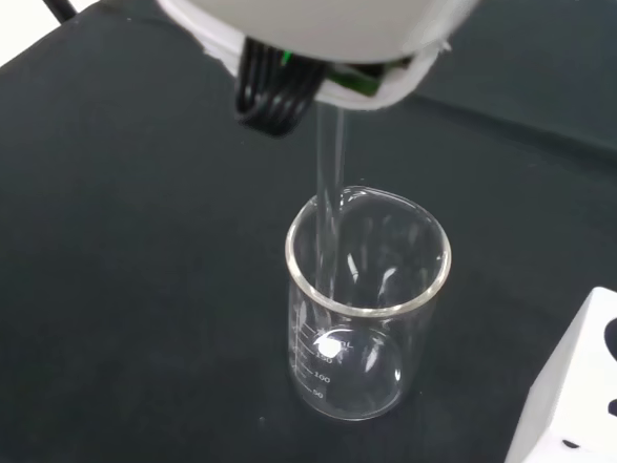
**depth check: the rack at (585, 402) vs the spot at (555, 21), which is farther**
The spot at (555, 21) lies farther out.

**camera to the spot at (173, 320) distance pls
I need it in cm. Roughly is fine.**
It's about 35 centimetres away.

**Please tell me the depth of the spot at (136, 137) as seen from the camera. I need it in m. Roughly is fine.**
It's roughly 0.46 metres from the lens.

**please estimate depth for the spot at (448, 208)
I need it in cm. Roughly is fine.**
42 centimetres, roughly.

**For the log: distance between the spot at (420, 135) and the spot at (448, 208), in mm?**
Somewhere around 73 millimetres.

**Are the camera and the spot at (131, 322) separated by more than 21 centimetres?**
yes

